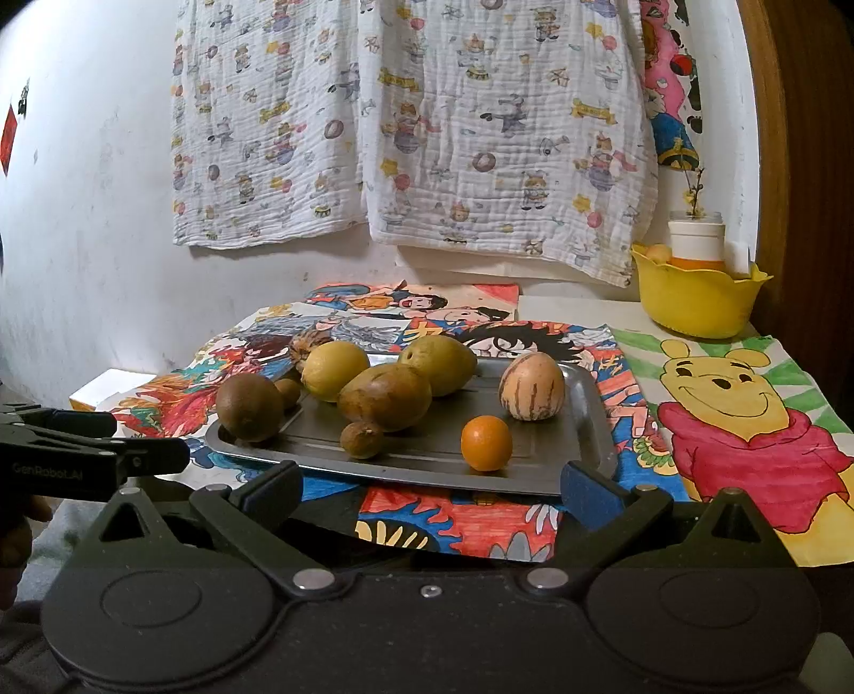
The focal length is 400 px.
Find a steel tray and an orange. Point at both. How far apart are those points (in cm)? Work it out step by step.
Steel tray: pixel (422, 454), depth ≈ 28.0 cm
Orange: pixel (484, 442), depth ≈ 24.1 cm
Gap across the image ≈ 4.2 cm
Depth gap = 28.0 - 24.1 = 3.9 cm
Straight-line distance = sqrt(gap across the image^2 + depth gap^2) = sqrt(4.2^2 + 3.9^2) = 5.7 cm
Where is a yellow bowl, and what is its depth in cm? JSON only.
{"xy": [710, 305], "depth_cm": 39.8}
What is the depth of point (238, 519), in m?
0.070
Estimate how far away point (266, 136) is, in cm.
62.7
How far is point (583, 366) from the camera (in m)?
0.397
